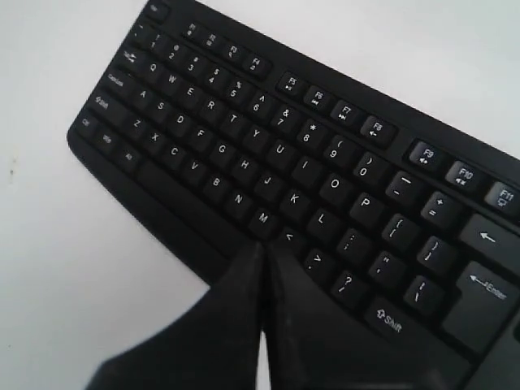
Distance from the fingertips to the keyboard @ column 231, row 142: 14 cm.
